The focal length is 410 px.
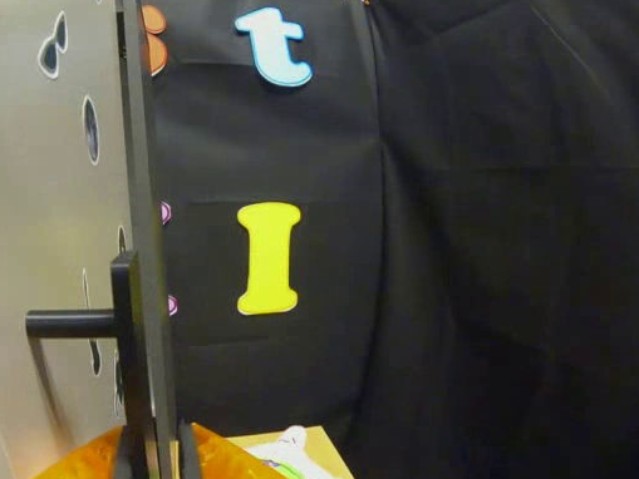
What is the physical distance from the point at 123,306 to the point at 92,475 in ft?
0.203

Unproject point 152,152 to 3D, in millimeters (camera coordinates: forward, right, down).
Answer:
(409, -179, -112)

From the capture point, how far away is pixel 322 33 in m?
1.018

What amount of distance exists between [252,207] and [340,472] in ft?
2.286

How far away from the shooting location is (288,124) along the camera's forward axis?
0.984 meters

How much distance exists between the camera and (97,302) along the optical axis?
202 mm

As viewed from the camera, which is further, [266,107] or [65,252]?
[266,107]

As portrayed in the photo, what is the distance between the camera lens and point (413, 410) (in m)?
1.016

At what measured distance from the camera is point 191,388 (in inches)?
36.84

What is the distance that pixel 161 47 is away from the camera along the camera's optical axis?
0.818 m

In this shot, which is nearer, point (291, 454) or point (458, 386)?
point (291, 454)

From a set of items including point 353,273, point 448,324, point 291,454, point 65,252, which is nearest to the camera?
point 65,252

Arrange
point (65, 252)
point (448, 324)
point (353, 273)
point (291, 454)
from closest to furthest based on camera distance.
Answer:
point (65, 252) < point (291, 454) < point (448, 324) < point (353, 273)

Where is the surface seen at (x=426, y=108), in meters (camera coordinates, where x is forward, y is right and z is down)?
(0.950, 0.295, -0.355)

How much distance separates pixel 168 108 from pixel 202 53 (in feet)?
0.628

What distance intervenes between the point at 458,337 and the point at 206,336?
0.621 meters

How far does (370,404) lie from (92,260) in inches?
46.39

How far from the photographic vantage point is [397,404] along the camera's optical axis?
3.530 feet

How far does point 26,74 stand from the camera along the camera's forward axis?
4.22 inches

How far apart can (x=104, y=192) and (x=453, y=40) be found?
2.844 feet

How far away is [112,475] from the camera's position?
0.289ft

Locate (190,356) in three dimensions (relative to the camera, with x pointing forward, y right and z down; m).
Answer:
(0.926, -0.304, 0.334)

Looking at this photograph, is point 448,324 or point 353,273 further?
point 353,273
